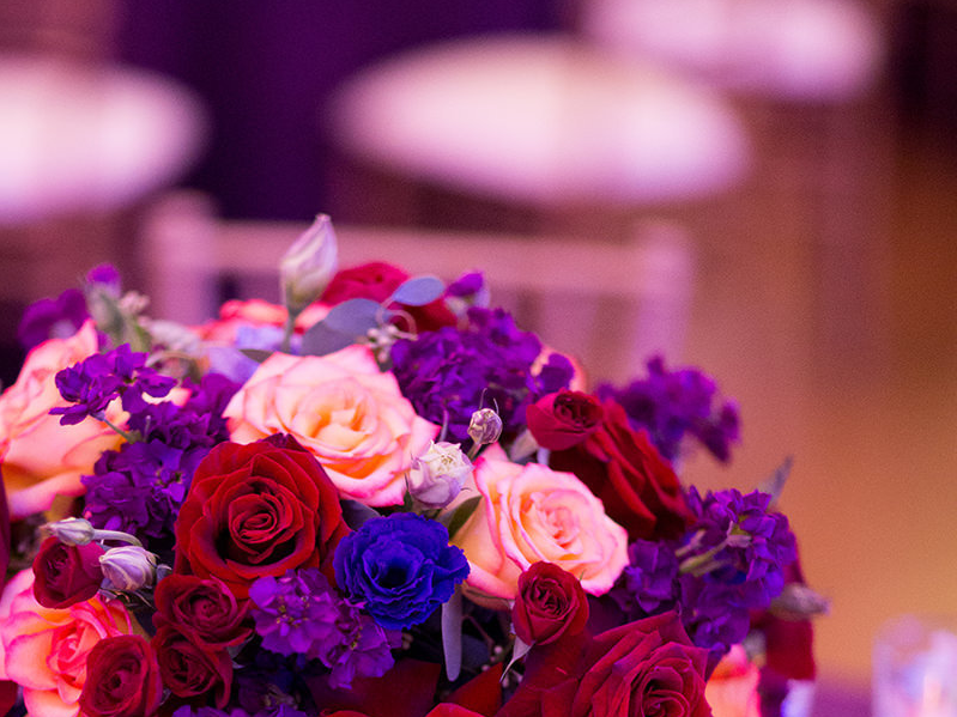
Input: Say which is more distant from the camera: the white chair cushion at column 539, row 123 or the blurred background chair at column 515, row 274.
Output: the white chair cushion
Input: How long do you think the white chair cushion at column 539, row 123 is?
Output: 0.44 m
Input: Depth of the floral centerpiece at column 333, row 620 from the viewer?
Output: 1.15 m
